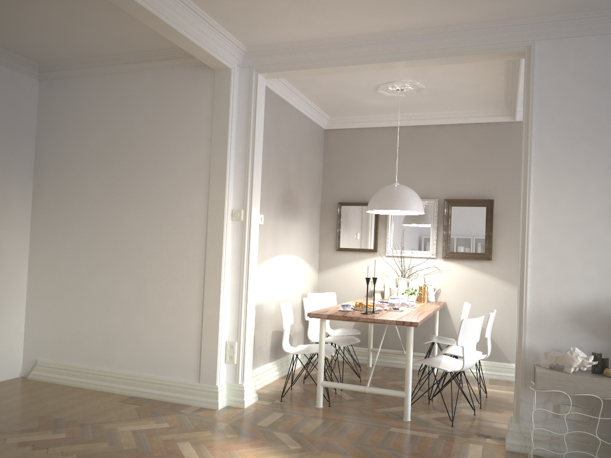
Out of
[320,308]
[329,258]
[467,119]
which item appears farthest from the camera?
[329,258]

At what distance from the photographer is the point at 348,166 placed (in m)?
6.11

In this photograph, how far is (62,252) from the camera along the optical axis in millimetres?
4618

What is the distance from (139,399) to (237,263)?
1.31 meters

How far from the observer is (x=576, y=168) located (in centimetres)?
336

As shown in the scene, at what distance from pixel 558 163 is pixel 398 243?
2.59 meters

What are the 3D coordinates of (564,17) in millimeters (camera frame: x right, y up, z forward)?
(1635, 1390, 3344)

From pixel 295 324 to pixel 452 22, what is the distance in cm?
327

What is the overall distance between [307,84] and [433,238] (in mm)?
2118

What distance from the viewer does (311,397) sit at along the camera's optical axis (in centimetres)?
444

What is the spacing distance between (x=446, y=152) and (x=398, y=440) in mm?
3300

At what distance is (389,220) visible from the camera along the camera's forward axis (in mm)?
5884

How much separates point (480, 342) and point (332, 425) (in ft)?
8.00

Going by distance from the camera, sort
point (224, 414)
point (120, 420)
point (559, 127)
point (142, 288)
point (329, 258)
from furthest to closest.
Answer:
1. point (329, 258)
2. point (142, 288)
3. point (224, 414)
4. point (120, 420)
5. point (559, 127)

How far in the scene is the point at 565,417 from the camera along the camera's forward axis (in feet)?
10.8

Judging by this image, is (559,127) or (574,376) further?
(559,127)

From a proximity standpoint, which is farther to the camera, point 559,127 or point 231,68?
point 231,68

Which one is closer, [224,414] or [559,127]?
[559,127]

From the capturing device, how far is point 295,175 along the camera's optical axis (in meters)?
5.42

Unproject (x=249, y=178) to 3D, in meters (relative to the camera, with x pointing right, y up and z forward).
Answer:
(-0.44, 0.46, 4.15)

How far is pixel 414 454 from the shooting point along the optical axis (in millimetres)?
3255

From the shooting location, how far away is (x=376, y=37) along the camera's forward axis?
12.4 feet

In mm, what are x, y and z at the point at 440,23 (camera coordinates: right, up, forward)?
(901, 1432, 3543)
